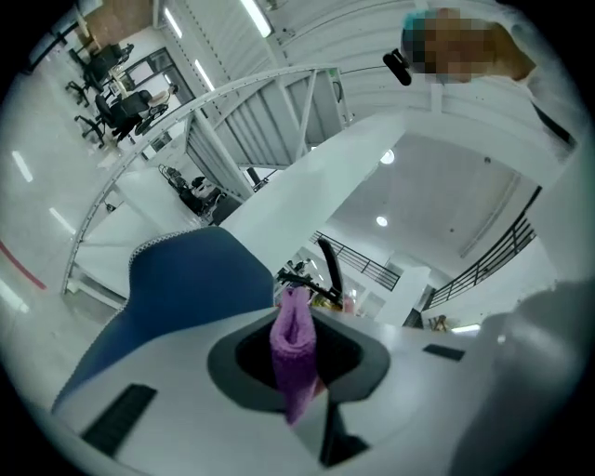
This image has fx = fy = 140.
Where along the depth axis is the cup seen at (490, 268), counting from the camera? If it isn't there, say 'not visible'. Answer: not visible
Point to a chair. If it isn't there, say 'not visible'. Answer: (187, 289)
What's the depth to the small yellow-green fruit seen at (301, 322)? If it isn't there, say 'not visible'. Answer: not visible
